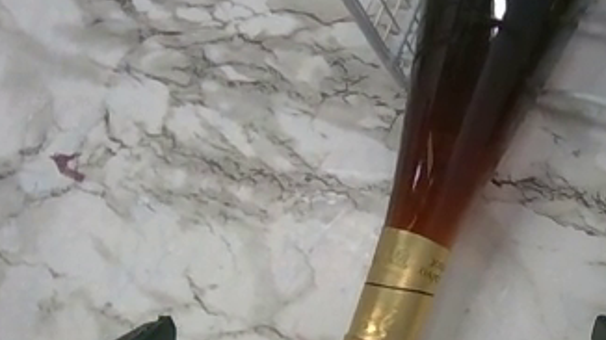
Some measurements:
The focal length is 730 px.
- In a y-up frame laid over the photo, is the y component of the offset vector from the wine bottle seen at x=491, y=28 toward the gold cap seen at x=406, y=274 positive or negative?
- Negative.
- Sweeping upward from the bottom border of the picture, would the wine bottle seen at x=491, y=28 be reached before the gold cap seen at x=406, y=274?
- No.
